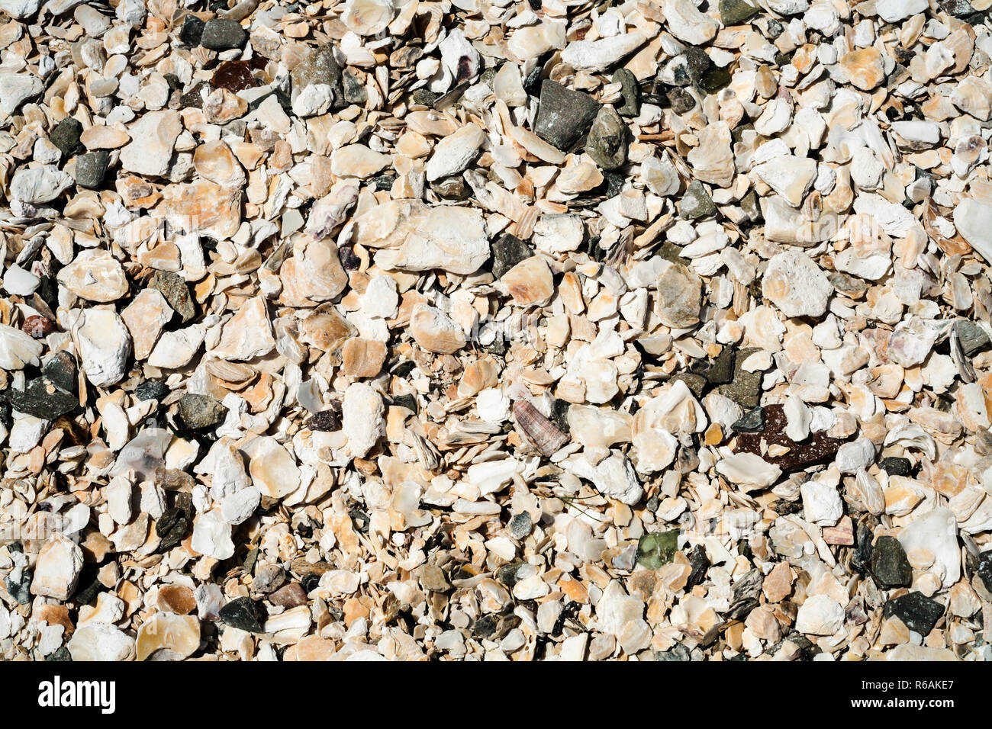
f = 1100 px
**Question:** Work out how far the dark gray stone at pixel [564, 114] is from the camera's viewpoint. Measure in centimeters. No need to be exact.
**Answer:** 43 cm.

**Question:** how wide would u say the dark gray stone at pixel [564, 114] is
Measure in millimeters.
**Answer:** That'd be about 22 mm.

